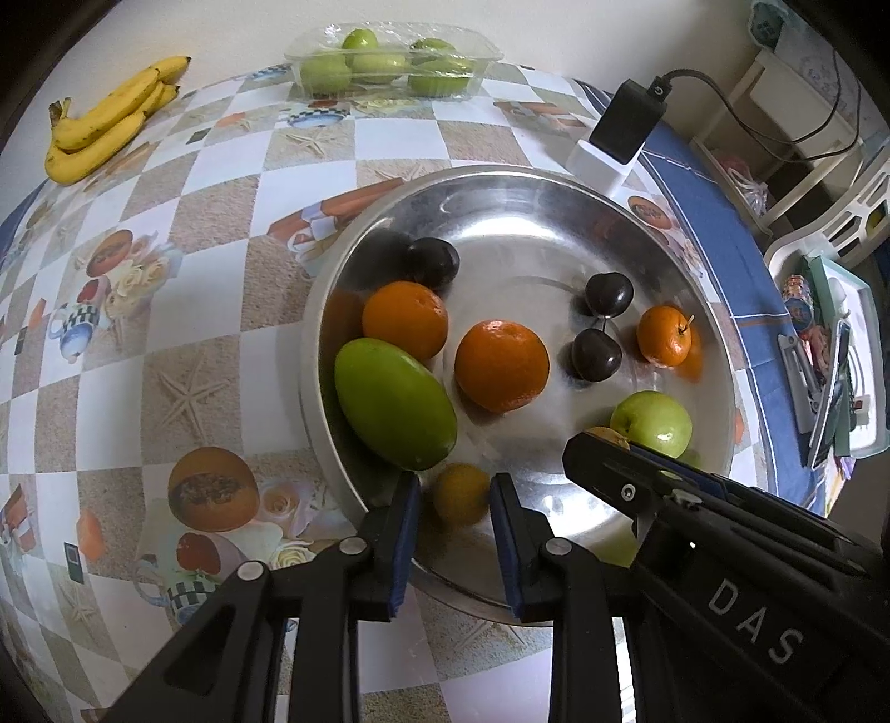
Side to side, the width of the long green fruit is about 1.3 inches.
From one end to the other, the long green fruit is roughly 2.2 inches.
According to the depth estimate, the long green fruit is 4.5 inches from the camera.
